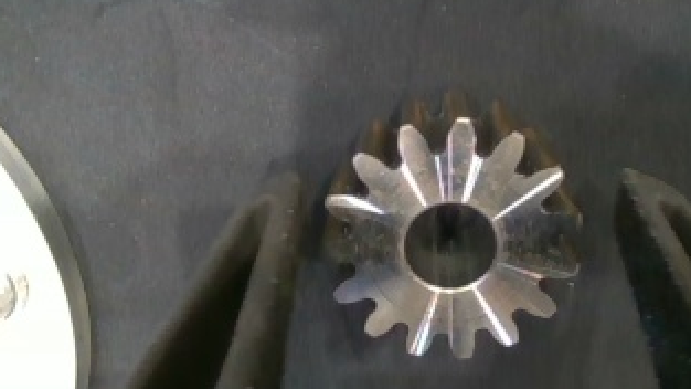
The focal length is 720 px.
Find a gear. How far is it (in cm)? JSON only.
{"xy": [453, 237], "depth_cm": 12.3}
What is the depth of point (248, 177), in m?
0.14
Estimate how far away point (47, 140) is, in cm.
13.5
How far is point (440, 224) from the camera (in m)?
0.12
